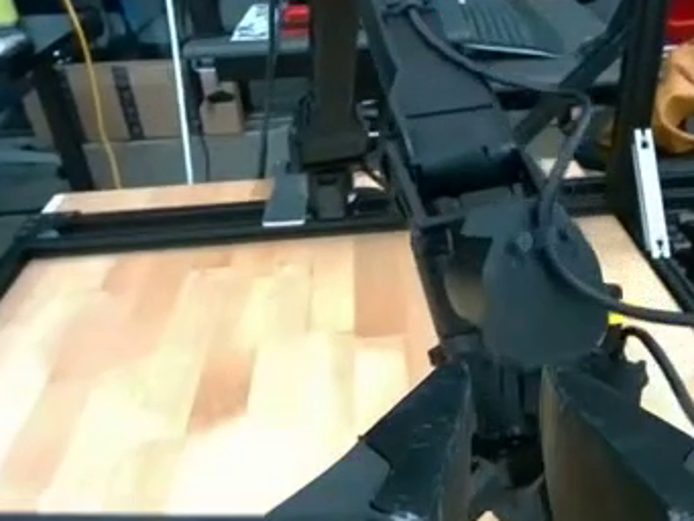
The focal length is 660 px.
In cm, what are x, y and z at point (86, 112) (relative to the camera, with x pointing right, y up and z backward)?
(-116.4, 66.5, -317.2)

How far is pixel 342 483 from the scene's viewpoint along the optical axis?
6.6 centimetres

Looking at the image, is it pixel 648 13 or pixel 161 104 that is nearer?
pixel 648 13

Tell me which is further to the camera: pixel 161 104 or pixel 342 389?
pixel 161 104

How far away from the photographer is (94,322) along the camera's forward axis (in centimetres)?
71.3

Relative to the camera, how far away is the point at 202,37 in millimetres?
1094

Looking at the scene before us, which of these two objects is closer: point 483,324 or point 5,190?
point 483,324

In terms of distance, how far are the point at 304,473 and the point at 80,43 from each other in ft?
7.425

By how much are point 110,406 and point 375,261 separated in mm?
314

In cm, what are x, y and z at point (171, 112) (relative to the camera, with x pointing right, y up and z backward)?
(-86.6, 74.0, -347.8)

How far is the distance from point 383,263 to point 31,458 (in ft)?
1.274

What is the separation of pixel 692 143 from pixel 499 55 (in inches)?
26.50

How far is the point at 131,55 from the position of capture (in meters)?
3.523

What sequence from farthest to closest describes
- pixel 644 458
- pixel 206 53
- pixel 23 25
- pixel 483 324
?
pixel 23 25 > pixel 206 53 > pixel 483 324 > pixel 644 458

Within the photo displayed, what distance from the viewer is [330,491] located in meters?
0.065

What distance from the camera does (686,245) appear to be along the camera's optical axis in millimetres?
822

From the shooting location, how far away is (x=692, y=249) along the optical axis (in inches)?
32.33

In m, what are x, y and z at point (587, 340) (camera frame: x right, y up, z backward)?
(0.112, -0.038, -0.296)

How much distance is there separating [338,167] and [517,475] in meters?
0.503

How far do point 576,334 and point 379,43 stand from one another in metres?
0.214

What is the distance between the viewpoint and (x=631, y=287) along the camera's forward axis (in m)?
0.670

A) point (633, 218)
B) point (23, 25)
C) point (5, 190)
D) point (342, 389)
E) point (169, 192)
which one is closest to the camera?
point (342, 389)

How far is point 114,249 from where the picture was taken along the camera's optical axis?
836 mm
